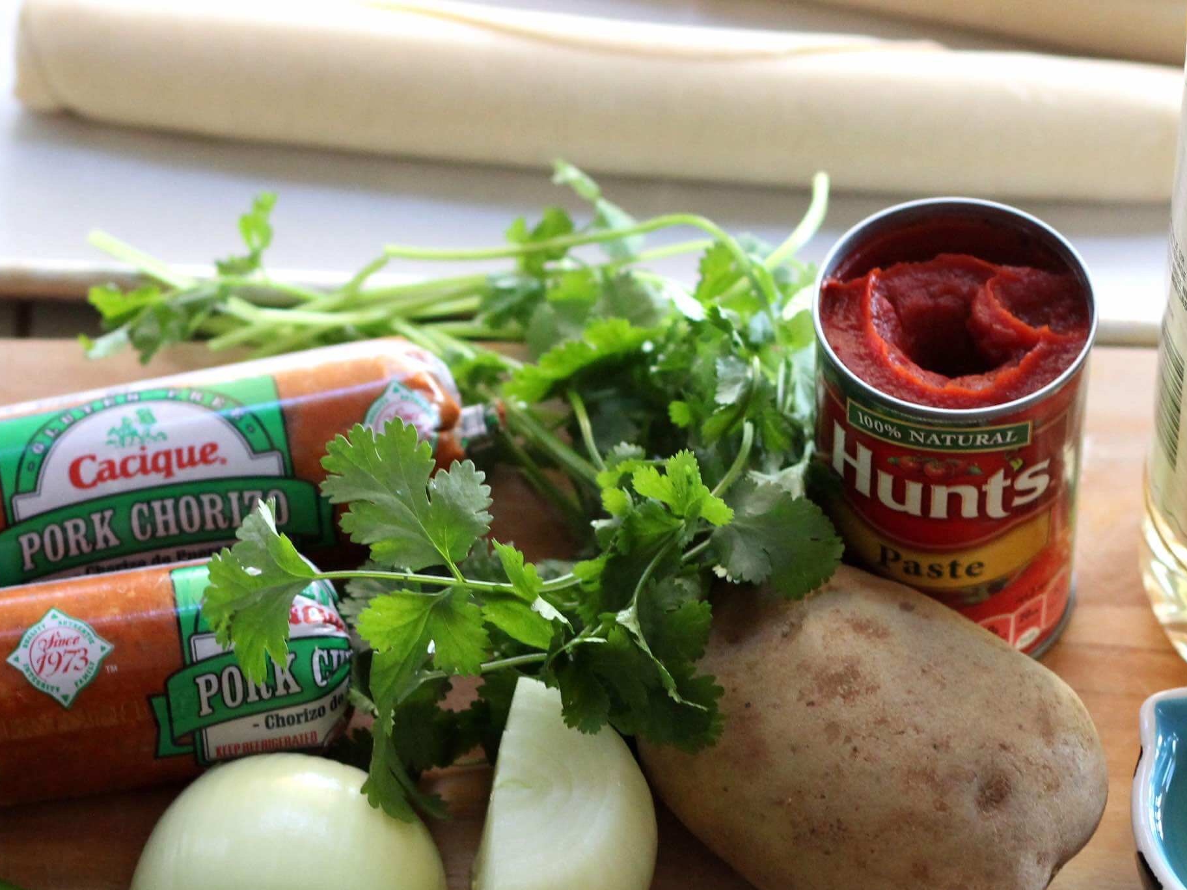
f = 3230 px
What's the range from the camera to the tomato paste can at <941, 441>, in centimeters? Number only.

58.5

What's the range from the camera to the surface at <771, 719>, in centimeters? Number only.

60.1

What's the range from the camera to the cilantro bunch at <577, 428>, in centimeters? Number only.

65.9

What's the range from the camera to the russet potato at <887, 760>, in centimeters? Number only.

59.4

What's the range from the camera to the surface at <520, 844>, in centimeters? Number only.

60.3

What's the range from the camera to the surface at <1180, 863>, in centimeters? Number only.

60.3

